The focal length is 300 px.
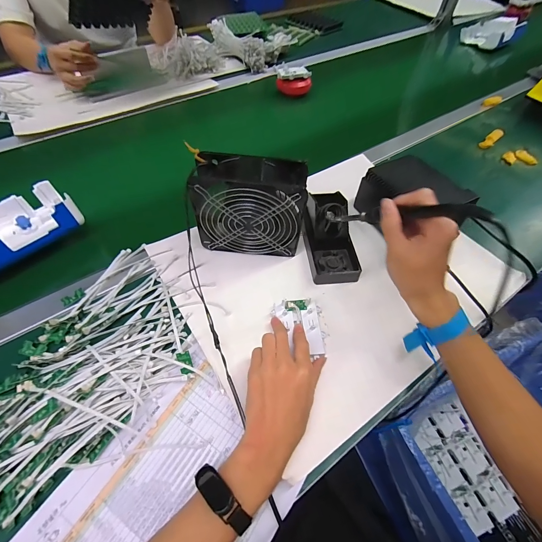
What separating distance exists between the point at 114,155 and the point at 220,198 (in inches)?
27.20

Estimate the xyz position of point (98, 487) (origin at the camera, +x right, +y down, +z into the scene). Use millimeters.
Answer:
(-179, 224, 305)

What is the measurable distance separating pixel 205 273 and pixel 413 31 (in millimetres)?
1296

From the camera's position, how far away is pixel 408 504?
0.508 metres

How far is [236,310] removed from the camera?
1.373ft

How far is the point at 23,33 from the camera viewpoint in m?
0.788

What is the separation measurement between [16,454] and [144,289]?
0.219 metres

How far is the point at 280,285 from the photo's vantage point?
45.1 centimetres

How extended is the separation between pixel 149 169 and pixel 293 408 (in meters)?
0.989

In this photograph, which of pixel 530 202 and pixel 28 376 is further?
pixel 530 202

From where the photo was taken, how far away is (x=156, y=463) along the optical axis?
12.50 inches

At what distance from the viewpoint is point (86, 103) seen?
0.691 meters

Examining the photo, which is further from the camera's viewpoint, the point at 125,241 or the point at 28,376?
the point at 125,241

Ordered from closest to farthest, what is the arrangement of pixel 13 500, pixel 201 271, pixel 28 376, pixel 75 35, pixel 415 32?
pixel 13 500
pixel 28 376
pixel 201 271
pixel 75 35
pixel 415 32

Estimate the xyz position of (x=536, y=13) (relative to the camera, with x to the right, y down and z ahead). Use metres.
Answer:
(1.634, -1.587, 1.817)

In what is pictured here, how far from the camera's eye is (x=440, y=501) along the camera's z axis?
1.458 feet

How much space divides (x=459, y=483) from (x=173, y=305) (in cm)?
69.1

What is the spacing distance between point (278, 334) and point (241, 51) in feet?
2.686

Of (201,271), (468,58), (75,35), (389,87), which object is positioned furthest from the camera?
(389,87)

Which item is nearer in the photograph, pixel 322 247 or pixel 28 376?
pixel 28 376

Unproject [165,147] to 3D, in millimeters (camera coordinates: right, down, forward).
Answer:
(-385, -450, 1072)

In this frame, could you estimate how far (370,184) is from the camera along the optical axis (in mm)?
490

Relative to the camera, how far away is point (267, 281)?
0.454 meters
